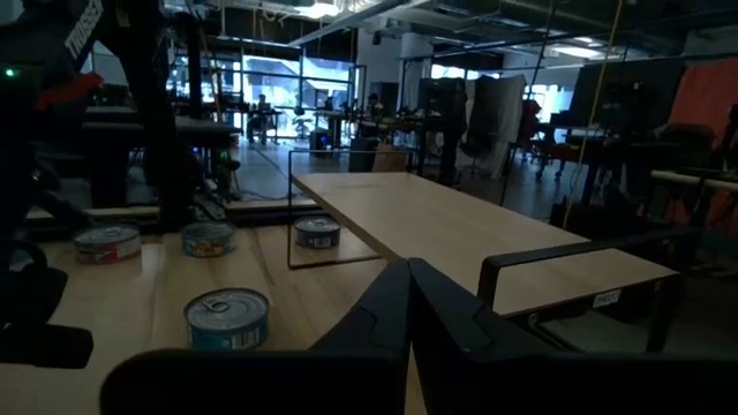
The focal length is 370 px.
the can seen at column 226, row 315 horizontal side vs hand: left
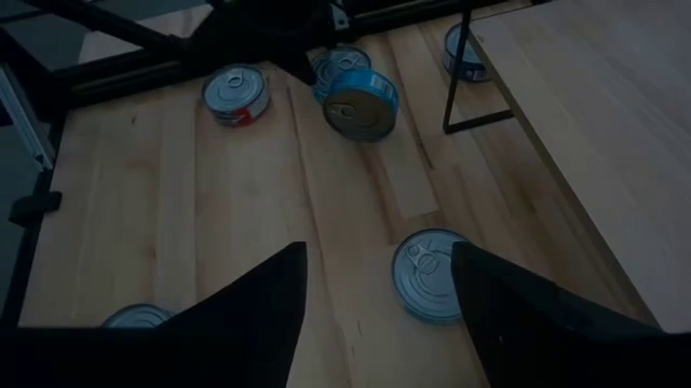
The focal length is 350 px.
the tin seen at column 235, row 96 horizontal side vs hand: left
